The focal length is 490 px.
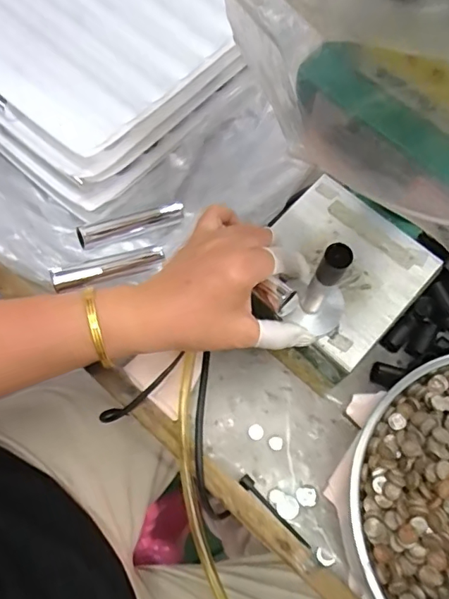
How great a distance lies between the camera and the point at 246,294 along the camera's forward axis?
32.7 cm

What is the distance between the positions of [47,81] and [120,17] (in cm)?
8.2

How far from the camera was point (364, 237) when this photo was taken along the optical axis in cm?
40.4

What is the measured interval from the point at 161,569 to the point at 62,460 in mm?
153

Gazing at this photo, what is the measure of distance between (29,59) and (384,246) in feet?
1.040

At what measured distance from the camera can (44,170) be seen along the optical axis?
40.0 centimetres

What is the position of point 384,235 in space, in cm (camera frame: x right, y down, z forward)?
(13.0, -5.2, 40.3)

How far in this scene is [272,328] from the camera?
34.9 cm

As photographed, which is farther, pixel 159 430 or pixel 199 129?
pixel 199 129

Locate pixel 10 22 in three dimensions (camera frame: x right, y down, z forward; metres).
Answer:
(-0.172, -0.223, 0.397)

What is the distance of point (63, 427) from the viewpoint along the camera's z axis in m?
0.471

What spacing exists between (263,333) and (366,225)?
0.451ft

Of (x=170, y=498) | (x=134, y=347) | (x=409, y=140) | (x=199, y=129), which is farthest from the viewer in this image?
(x=170, y=498)

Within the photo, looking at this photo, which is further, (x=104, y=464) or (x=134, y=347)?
(x=104, y=464)

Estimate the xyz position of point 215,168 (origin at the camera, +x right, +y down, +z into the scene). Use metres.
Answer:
(-0.008, -0.113, 0.426)

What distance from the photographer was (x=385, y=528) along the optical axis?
13.68 inches

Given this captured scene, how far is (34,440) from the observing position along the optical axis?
1.479 ft

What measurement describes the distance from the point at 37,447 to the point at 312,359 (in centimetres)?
26.3

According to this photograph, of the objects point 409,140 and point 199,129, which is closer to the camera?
point 409,140

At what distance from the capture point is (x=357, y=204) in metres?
0.418

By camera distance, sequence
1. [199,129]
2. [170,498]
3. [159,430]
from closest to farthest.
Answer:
[159,430]
[199,129]
[170,498]

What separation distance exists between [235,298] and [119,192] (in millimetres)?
149

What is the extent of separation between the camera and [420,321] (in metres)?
0.416
